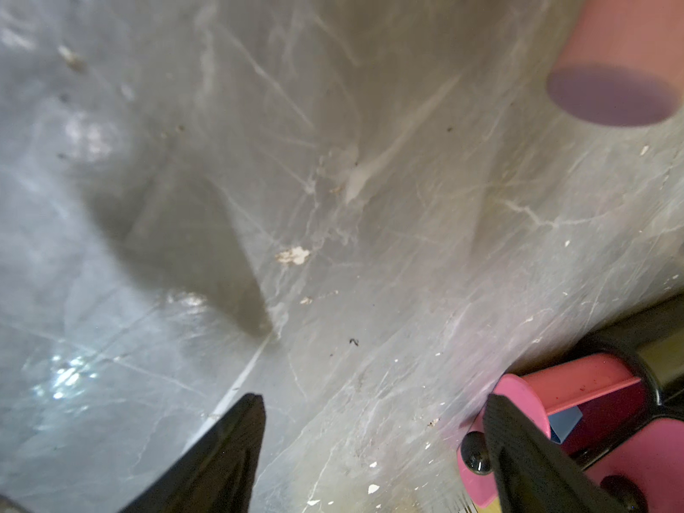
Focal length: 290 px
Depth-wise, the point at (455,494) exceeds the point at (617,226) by 0.355 m.
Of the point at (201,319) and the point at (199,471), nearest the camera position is the point at (199,471).
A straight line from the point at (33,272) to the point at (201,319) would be 0.038 m long.
